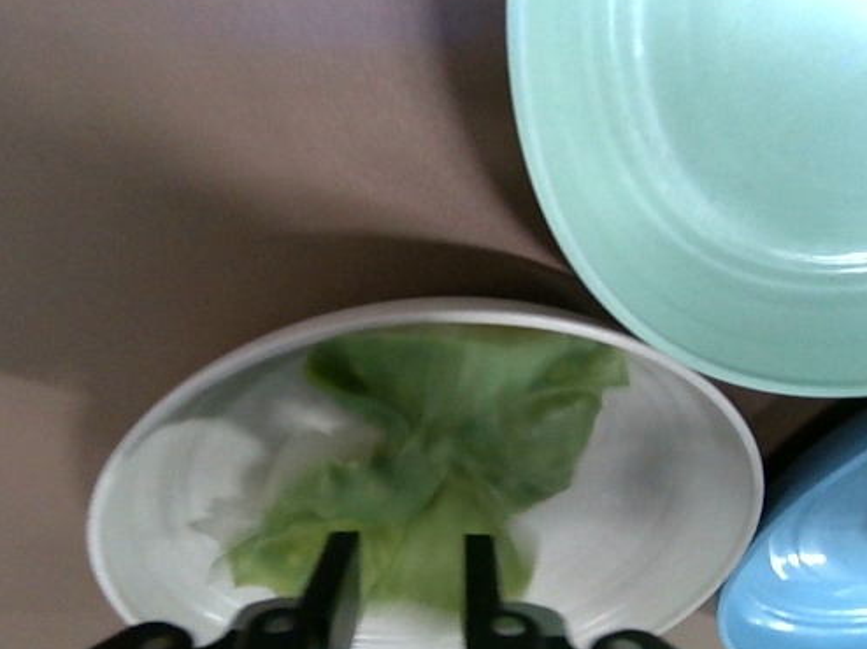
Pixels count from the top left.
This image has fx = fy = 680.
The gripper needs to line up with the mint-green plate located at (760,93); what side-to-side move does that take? 7.2 cm right
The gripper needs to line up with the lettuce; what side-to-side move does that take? 1.9 cm right
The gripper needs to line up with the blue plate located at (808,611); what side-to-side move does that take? 15.6 cm right
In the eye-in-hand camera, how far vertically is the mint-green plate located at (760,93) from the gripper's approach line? 11.3 cm up
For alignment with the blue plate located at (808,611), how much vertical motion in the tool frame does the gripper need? 6.1 cm down
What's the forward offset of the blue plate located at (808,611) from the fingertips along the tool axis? about 10.9 cm
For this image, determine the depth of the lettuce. about 18.2 cm
